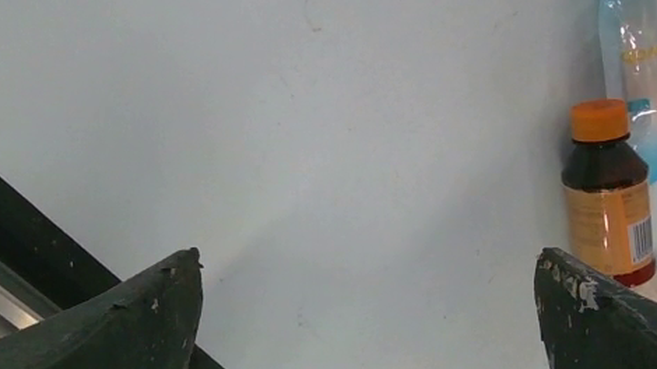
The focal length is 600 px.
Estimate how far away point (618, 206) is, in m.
0.31
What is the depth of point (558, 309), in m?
0.13
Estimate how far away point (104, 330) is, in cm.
9.5
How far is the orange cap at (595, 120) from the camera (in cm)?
30.0
